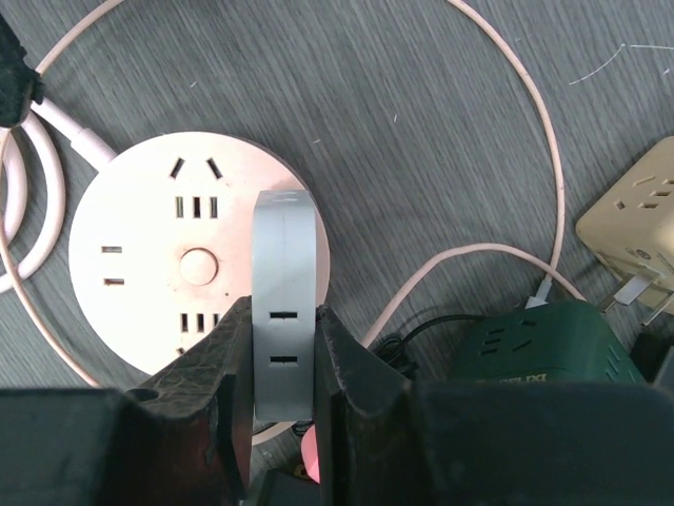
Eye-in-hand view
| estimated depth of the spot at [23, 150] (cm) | 18.3 |
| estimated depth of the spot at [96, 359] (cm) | 19.9 |
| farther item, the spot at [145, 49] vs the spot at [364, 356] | spot at [145, 49] |
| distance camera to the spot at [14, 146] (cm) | 17.6 |
